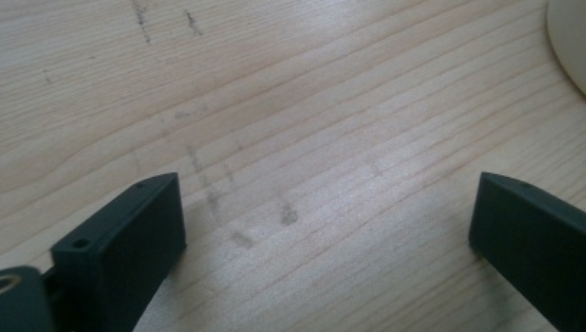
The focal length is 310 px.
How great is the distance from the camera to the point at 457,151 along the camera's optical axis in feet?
0.382

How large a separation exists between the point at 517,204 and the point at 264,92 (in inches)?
3.71

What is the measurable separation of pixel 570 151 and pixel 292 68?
0.113 meters

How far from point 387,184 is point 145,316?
8.9 cm

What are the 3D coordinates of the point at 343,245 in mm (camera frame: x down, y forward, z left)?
(26, 103, -17)

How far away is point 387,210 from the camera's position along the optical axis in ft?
0.353

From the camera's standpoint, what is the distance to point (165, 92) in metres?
0.129

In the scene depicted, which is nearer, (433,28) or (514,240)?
(514,240)

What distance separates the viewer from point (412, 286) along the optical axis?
0.097m

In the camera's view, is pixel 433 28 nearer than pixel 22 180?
No

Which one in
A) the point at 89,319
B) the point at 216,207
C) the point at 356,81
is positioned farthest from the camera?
the point at 356,81

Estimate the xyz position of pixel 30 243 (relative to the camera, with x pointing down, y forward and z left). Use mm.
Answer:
(26, 103, 87)

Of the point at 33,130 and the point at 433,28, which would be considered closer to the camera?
the point at 33,130

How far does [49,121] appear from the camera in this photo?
0.123m

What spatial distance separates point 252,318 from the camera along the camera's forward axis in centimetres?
9.4

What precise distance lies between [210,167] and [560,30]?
0.160 m

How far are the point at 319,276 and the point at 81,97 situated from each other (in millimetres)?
119

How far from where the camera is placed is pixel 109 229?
6.1 cm

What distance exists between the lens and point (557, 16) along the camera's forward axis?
139 millimetres

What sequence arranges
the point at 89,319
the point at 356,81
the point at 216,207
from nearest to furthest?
the point at 89,319, the point at 216,207, the point at 356,81

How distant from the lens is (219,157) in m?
0.117

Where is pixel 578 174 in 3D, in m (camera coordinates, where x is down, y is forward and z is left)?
(0.003, 0.112, -0.104)

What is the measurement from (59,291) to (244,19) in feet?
0.429
